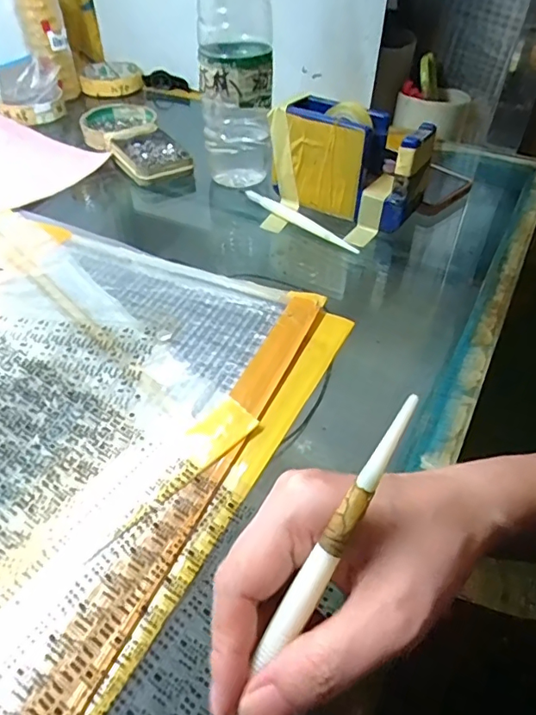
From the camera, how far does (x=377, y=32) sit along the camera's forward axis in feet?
1.776

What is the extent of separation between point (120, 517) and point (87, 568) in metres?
0.026

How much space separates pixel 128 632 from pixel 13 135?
0.571 metres

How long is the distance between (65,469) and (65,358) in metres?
0.084

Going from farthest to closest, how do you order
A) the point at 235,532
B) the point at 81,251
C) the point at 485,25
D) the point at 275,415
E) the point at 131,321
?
1. the point at 485,25
2. the point at 81,251
3. the point at 131,321
4. the point at 275,415
5. the point at 235,532

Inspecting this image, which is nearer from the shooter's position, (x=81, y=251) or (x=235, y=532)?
(x=235, y=532)

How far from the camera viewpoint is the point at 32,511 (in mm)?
242

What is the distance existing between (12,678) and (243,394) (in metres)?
0.169

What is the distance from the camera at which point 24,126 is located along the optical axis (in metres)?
0.599

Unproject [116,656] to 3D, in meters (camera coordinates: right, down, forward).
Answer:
(-0.061, 0.120, 0.202)

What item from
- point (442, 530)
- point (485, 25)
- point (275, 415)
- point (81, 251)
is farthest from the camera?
point (485, 25)

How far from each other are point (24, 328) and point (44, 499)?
5.42 inches

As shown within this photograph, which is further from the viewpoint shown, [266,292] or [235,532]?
[266,292]

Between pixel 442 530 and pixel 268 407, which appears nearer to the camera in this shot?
pixel 442 530

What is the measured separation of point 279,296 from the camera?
36.1 centimetres

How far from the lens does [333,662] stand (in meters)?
0.162

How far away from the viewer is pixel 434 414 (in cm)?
30.1

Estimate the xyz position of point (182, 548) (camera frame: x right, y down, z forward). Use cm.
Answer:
(-4.0, 8.9, 23.3)

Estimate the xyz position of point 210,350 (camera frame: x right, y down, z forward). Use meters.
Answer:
(-0.037, -0.005, 0.326)

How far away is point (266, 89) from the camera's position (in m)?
0.443

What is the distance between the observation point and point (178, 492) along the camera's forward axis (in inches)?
9.90

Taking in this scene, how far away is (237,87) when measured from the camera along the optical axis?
43.4 cm

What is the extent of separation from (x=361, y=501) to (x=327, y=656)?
0.165ft
